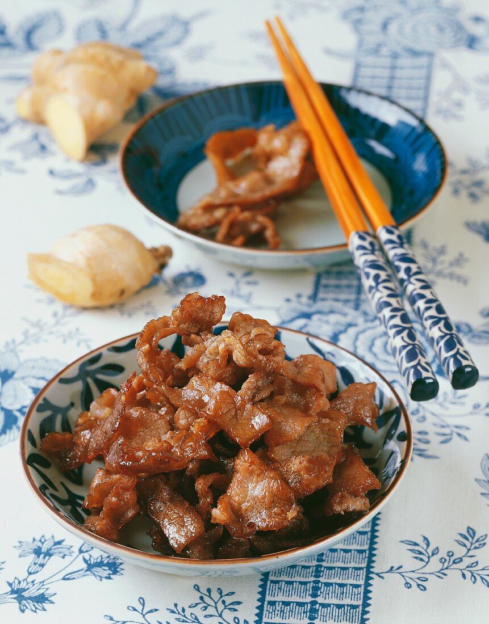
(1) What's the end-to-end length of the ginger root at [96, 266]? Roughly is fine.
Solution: 0.07m
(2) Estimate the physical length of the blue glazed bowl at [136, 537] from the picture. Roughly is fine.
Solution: 0.15m
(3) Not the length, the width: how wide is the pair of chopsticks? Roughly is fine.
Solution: 0.02m
